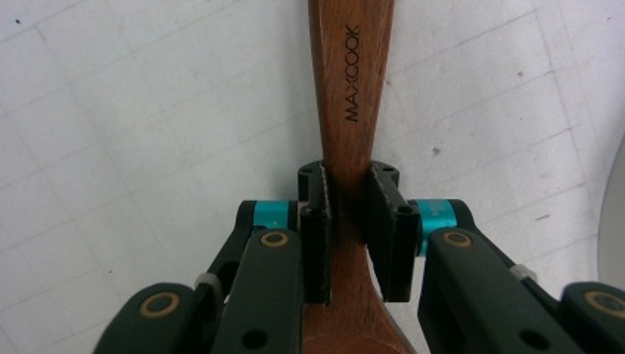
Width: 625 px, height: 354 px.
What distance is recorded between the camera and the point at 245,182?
105 millimetres

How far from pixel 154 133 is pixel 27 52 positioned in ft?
0.147

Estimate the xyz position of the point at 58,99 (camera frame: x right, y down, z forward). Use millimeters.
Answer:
(-81, -24, 101)

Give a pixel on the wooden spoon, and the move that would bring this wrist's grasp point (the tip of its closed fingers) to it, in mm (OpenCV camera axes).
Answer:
(350, 81), offset (1, -30, -33)

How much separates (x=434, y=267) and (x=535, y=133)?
0.068m

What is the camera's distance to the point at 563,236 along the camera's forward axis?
0.351 feet

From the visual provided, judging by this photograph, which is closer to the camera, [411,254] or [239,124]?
[411,254]

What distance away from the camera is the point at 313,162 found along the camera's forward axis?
0.101 meters

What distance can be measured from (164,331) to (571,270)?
12.8 cm

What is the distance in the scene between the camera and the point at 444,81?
0.098 m

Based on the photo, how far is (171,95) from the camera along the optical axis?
0.100 metres

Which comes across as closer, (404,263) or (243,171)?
(404,263)

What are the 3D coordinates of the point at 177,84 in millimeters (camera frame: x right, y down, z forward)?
(-42, -29, 100)

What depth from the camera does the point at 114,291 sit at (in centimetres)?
11.4

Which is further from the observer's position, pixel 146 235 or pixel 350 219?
pixel 146 235

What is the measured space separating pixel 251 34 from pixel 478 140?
0.078 metres

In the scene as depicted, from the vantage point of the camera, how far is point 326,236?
0.066m

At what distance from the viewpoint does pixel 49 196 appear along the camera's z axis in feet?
0.353
